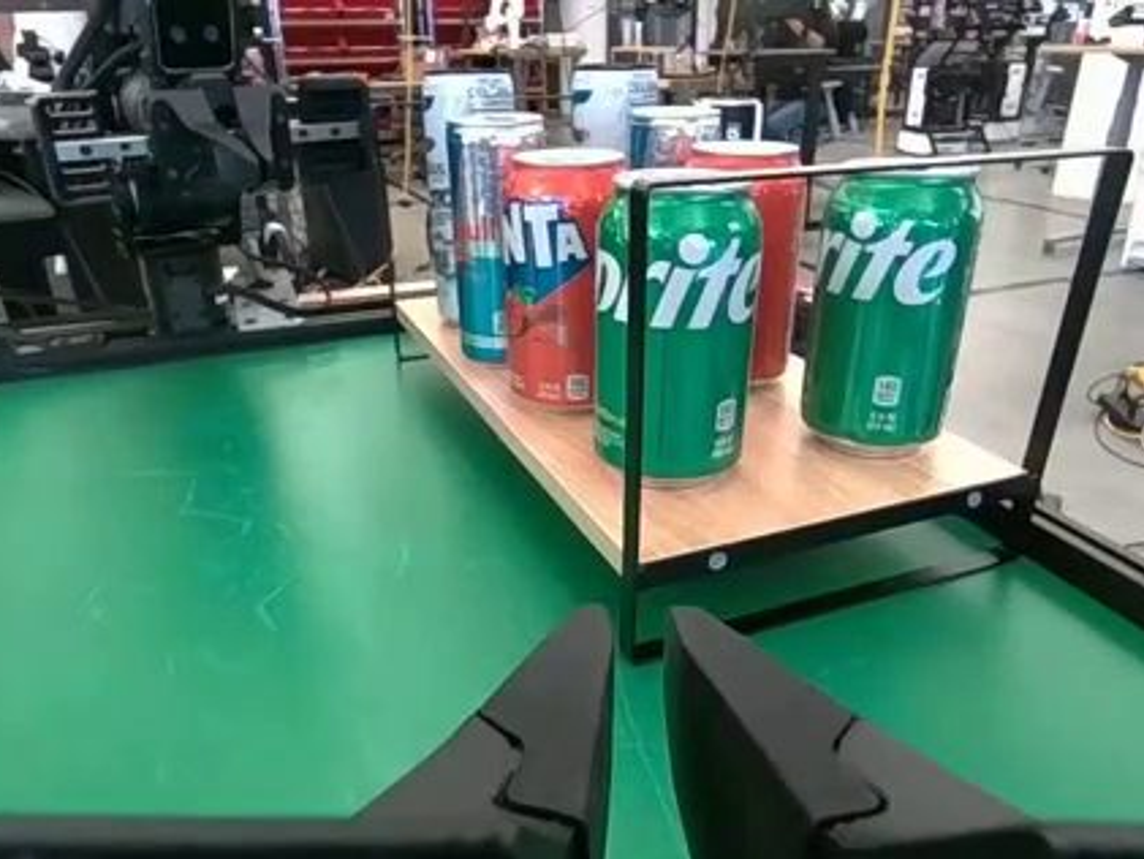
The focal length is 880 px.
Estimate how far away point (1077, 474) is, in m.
2.399
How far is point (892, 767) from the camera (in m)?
0.065
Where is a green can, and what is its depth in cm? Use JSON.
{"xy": [900, 216], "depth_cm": 34.8}
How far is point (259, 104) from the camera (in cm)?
50.8
